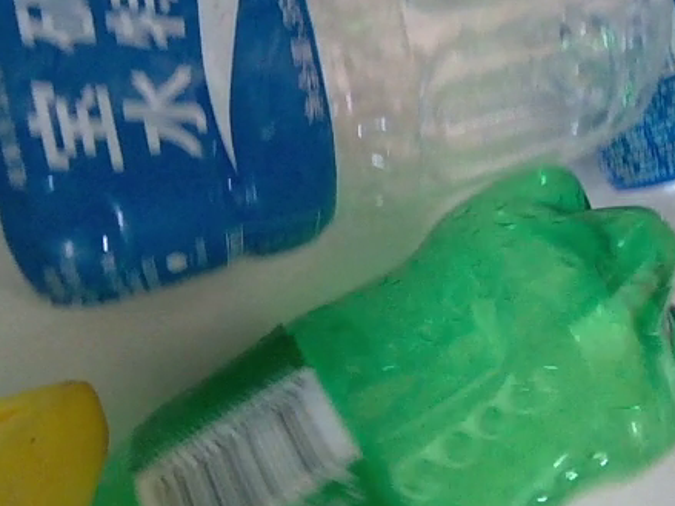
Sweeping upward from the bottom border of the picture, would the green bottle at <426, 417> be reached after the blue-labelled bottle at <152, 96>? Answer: No
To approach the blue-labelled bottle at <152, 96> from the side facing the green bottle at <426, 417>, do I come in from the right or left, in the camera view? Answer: Right
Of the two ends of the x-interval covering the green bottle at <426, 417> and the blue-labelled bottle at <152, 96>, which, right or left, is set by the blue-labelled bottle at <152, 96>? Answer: Left
